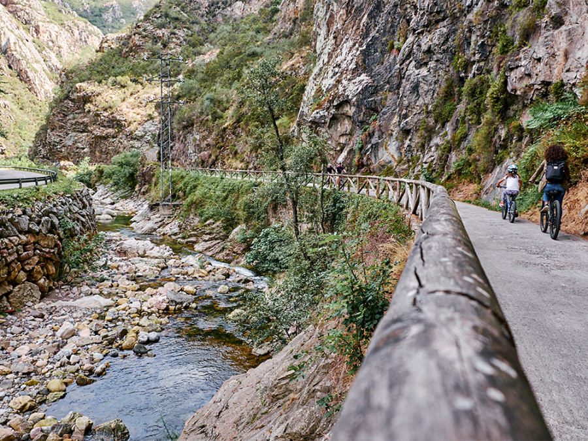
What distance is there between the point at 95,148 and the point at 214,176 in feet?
102

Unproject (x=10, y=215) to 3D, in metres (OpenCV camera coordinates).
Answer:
(-8.73, -0.16, 9.78)

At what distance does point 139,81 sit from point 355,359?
194 ft

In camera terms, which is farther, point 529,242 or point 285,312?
point 285,312

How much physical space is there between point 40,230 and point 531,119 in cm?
1681

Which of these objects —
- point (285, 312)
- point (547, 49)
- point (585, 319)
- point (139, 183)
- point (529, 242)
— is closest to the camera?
point (585, 319)

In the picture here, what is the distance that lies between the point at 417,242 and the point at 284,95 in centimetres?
3193

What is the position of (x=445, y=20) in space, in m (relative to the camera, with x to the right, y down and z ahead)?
(8.13, -10.71, 17.03)

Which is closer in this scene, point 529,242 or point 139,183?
point 529,242

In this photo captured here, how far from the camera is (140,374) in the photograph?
7699 millimetres

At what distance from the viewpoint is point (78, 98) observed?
49250 mm

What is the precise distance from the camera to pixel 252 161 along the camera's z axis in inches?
1179

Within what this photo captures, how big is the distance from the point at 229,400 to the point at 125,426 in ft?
6.99

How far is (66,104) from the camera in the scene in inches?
1955

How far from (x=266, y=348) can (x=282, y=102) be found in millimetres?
9036

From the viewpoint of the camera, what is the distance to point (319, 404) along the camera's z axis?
356 centimetres

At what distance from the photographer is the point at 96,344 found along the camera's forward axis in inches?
337

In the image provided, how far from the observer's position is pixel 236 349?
8.98 m

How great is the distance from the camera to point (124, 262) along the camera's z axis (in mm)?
14836

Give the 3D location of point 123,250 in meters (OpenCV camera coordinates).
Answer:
(-8.94, 1.58, 16.70)

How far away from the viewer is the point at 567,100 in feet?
31.2

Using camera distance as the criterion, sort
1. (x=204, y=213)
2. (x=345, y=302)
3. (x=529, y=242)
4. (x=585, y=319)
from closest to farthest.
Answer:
(x=585, y=319) → (x=345, y=302) → (x=529, y=242) → (x=204, y=213)

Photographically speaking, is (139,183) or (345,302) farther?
(139,183)
